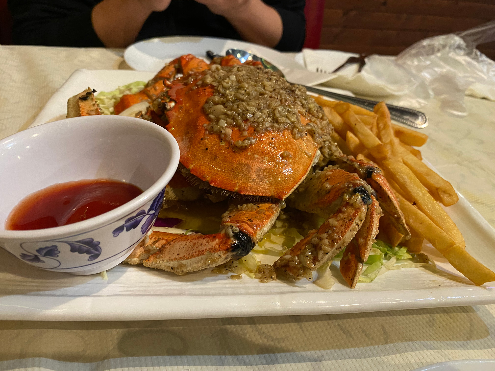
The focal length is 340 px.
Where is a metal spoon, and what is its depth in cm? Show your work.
Pixel: (360, 102)
Endpoints: (209, 50), (427, 124)
Size in the image = √((427 − 209)² + (124 − 50)²) = 230 px
True size ≈ 23.9 cm
Depth = focal length × true size ÷ size in the image = 340 × 23.9 ÷ 230 = 35.3 cm
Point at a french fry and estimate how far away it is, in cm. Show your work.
Pixel: (422, 198)
Endpoints: (387, 159), (465, 244)
Size in the image = √((465 − 387)² + (244 − 159)²) = 115 px
True size ≈ 7.7 cm
Depth = focal length × true size ÷ size in the image = 340 × 7.7 ÷ 115 = 22.8 cm
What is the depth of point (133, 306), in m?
0.150
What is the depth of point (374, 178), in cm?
21.1
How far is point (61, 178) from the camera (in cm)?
17.0
